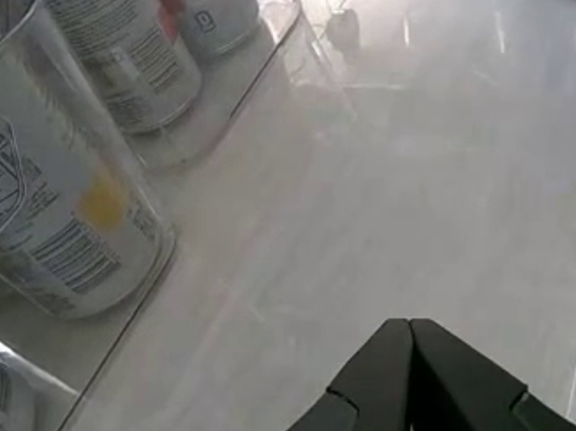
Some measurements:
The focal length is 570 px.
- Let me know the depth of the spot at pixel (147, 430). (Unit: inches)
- The spot at pixel (147, 430) sits about 8 inches away.
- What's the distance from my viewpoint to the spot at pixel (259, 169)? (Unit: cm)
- 27 centimeters from the camera.
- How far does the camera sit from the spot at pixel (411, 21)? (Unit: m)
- Its depth is about 0.30 meters.
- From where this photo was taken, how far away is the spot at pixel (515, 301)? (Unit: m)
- Roughly 0.18 meters from the viewpoint.
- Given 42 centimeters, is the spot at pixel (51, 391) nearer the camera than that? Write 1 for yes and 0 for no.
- 1
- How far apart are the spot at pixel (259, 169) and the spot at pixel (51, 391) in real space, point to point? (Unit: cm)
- Roughly 12 centimeters.
